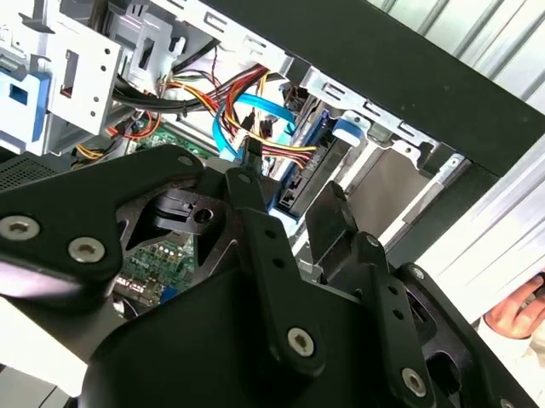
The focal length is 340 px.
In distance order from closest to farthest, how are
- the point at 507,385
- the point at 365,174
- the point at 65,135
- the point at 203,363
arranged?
the point at 203,363, the point at 507,385, the point at 65,135, the point at 365,174

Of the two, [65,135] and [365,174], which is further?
[365,174]

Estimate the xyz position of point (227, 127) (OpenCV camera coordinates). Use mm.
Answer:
(-27, -46, 208)

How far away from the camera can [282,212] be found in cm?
23.9

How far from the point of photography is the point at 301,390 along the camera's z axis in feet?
0.20

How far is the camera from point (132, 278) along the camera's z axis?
1.599 ft

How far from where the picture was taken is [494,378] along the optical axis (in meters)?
0.08

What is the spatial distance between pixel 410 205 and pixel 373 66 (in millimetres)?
90

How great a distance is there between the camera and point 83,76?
0.20 metres

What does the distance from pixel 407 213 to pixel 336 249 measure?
0.11 m

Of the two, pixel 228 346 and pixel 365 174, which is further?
pixel 365 174

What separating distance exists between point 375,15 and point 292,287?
141mm

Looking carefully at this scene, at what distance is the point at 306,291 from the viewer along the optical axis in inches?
3.00

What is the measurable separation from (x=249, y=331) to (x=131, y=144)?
0.36m

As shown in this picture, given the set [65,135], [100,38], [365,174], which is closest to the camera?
[100,38]

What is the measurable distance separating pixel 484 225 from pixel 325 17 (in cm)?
35.5

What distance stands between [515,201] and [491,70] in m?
0.16

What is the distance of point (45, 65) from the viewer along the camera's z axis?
0.658 ft

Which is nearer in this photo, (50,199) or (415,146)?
(50,199)

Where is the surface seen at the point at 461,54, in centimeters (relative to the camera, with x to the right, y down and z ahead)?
(18.2, -14.1, 31.7)

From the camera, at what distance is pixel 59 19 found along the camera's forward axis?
18.6cm

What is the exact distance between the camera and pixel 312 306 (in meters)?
0.07

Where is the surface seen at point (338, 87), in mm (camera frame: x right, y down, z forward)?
(36, -61, 180)
